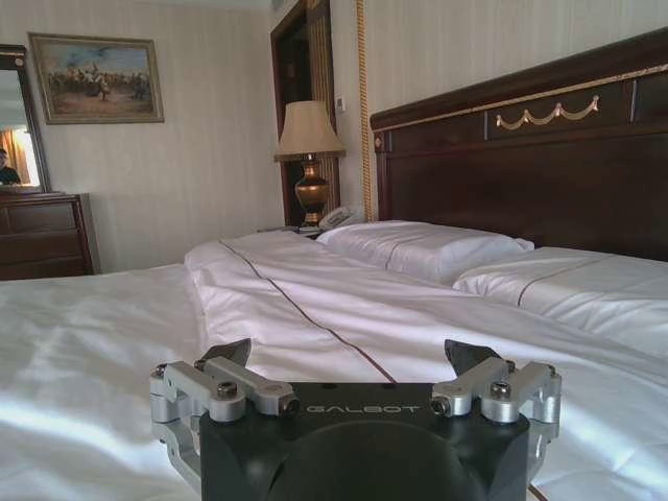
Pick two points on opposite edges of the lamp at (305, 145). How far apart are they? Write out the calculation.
Real size ≈ 57.4 cm
Opposite edges: (288, 105), (327, 194)
Size in pixels = √((327 − 288)² + (194 − 105)²) = 97 px
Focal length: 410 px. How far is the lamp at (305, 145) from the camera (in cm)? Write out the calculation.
Depth = focal length × real size ÷ size in pixels = 410 × 57.4 ÷ 97 = 242.6 cm
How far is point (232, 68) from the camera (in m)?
3.418
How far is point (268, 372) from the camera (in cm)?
56.4
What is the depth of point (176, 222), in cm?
342.9
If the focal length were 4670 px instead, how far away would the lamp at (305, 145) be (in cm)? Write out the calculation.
Depth = focal length × real size ÷ size in pixels = 4670 × 57.4 ÷ 97 = 2763.5 cm
